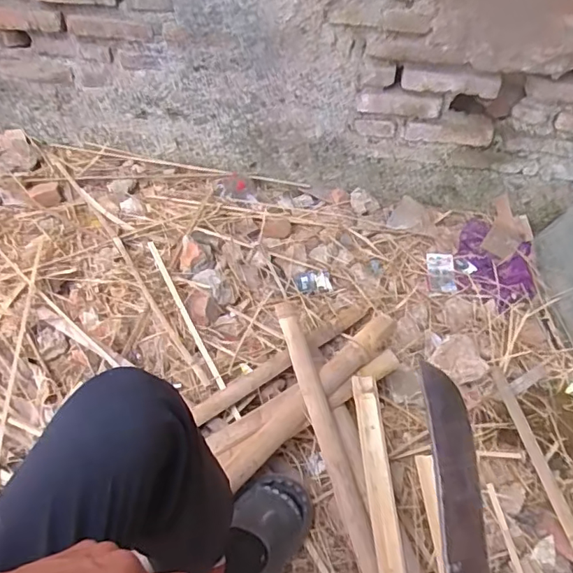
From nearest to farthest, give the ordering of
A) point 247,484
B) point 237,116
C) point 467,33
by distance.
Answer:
point 247,484
point 467,33
point 237,116

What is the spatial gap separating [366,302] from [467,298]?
0.791 ft

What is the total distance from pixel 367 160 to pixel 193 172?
480 millimetres

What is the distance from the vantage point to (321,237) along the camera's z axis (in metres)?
1.338

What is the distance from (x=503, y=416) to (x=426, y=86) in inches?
29.66

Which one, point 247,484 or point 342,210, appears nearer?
point 247,484

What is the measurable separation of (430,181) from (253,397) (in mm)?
757

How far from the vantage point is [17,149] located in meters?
1.373

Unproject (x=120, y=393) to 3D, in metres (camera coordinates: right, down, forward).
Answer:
(-0.150, 0.097, 0.457)

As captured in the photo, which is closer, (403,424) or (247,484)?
(247,484)

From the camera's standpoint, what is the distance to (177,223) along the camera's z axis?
4.230 feet

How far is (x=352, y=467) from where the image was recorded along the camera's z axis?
871 mm

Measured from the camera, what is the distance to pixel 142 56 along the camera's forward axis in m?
1.257

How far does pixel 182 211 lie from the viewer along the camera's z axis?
133.9 centimetres

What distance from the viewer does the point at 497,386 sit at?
1.079 meters

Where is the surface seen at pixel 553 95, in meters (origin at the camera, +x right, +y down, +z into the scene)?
(0.595, -0.428, 1.186)

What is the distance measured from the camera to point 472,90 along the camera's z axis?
3.928ft

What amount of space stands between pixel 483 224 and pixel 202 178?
0.757 meters

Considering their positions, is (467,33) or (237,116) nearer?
(467,33)

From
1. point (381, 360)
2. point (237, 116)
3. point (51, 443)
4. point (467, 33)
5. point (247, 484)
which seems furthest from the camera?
point (237, 116)

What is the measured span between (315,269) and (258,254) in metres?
0.147

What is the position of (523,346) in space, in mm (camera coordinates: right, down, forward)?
(510, 130, 1141)

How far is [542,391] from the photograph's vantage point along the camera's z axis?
1.091 meters
